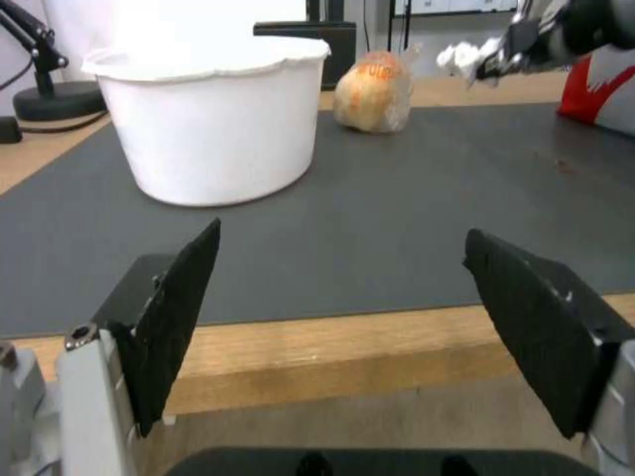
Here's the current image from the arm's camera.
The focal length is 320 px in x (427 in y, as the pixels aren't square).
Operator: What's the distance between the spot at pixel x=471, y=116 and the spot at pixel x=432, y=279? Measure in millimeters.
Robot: about 363 mm
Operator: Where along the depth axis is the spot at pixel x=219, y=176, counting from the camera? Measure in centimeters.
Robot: about 27.5 cm
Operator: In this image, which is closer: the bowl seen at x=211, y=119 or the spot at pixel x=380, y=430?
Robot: the bowl seen at x=211, y=119
